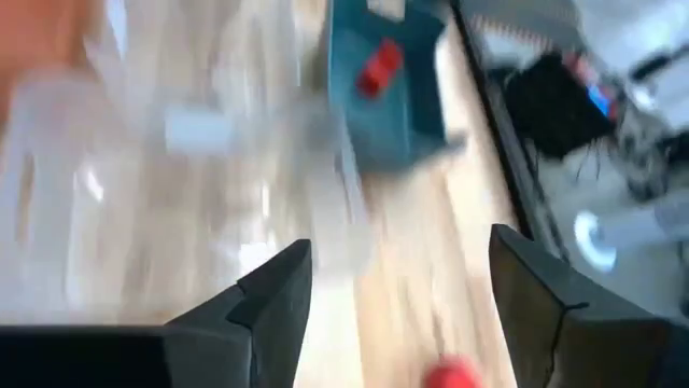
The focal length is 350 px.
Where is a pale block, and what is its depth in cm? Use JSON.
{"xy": [198, 128], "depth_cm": 26.8}
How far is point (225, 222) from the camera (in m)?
0.285
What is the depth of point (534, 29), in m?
2.604
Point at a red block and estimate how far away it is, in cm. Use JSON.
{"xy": [378, 66], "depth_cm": 39.9}
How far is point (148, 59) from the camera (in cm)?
31.8
